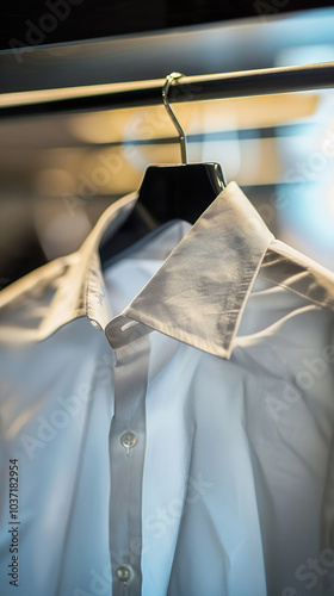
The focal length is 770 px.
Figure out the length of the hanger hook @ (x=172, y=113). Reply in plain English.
around 6 cm

